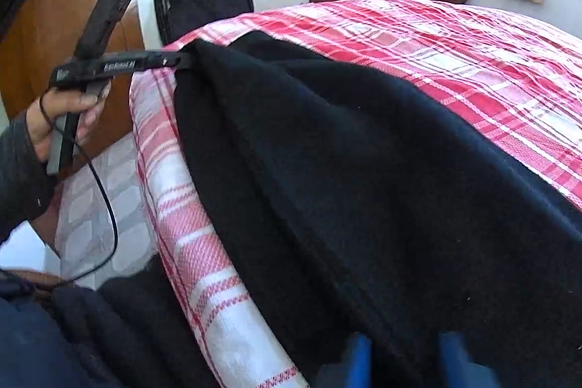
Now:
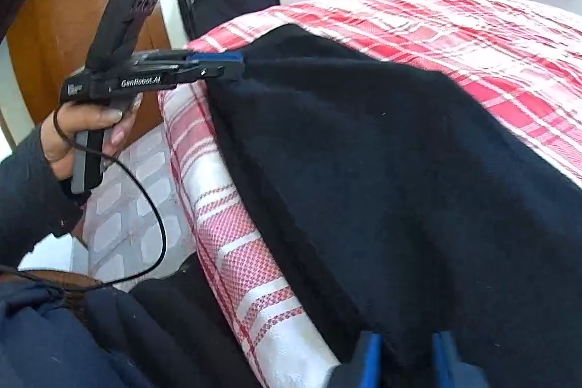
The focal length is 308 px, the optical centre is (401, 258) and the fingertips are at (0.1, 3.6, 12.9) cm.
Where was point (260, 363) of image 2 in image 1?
[210, 348]
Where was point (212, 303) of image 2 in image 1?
[170, 295]
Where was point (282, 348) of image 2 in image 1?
[228, 332]
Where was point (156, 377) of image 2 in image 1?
[118, 368]
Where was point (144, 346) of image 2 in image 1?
[107, 339]
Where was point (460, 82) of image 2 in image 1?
[415, 84]
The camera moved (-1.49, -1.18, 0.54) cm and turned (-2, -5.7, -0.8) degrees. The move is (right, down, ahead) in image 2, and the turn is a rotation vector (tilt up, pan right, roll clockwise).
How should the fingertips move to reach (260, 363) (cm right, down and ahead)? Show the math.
Match in image 1: (210, 348)
Lens distortion: large, but it has little effect on this depth
Without the rotation = (210, 348) rotated by (2, 5.7, 0.8) degrees = (250, 330)
Disparity in y = 330 − 363 = -33 px
Pixels from centre = 330 − 258 = 72 px
Depth = (focal length × move down − pixels from centre × move ahead) ÷ disparity = (308 × (-1.18) − 72 × 0.54) ÷ (-33) = (-363.44 − 38.88) ÷ (-33) = -402.32 ÷ (-33) = 12.2 cm
Right of the camera ≈ -6.3 cm
Down from the camera ≈ 4.7 cm
Offset = (right, down, depth) − fingertips = (-6.3, 4.7, 12.2) − (0.1, 3.6, 12.9) = (-6.4, 1.1, -0.7) cm
Would the fingertips close on that exact spot? no
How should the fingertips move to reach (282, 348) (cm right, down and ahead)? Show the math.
Match in image 1: (228, 332)
Lens distortion: too large to triangulate
Depth by eye ≈ 13.0 cm
Right of the camera ≈ -5.5 cm
Down from the camera ≈ 4.1 cm
Offset = (right, down, depth) − fingertips = (-5.5, 4.1, 13.0) − (0.1, 3.6, 12.9) = (-5.6, 0.5, 0.1) cm
Would the fingertips close on that exact spot? no
